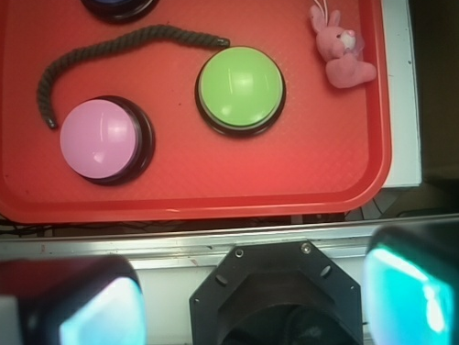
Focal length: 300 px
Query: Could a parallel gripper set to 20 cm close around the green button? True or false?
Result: True.
